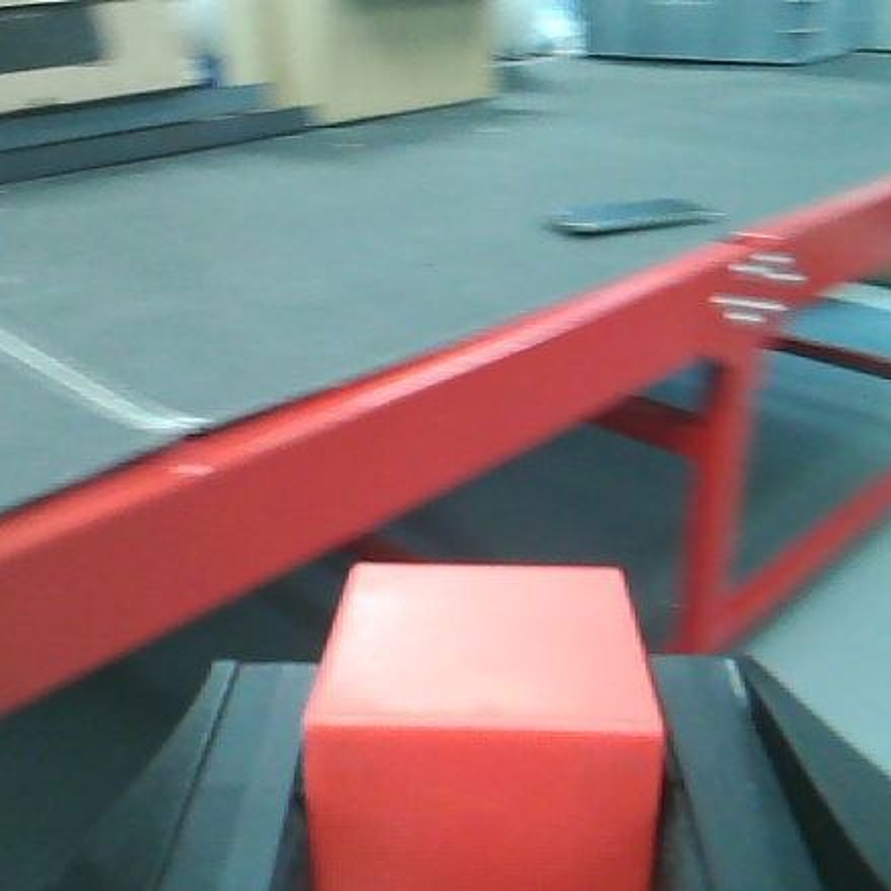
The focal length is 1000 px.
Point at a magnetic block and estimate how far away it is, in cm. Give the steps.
Pixel: (480, 782)
Endpoints: (301, 768), (664, 768)
Apparent span = 664 − 301 = 363 px
Real span ≈ 3.4 cm
Distance = focal length × real span ÷ apparent span = 1000 × 3.4 ÷ 363 = 9.4 cm
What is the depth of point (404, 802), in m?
0.097
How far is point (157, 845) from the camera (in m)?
0.086
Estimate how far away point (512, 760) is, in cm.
9.5
